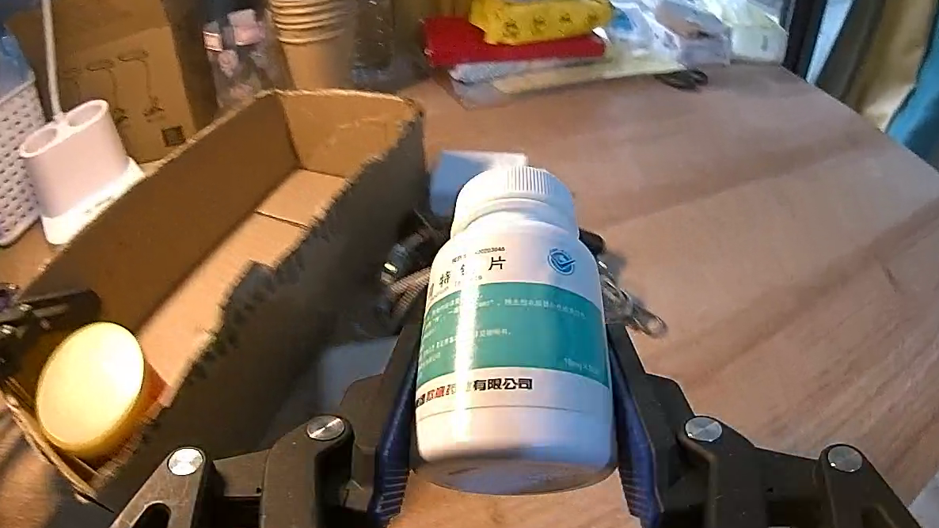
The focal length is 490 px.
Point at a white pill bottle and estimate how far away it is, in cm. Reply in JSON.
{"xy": [512, 399], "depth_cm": 7.9}
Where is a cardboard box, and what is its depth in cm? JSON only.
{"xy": [231, 259], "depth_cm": 26.5}
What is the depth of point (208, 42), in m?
0.327
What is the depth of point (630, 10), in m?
0.545
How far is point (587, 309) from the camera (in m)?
0.097
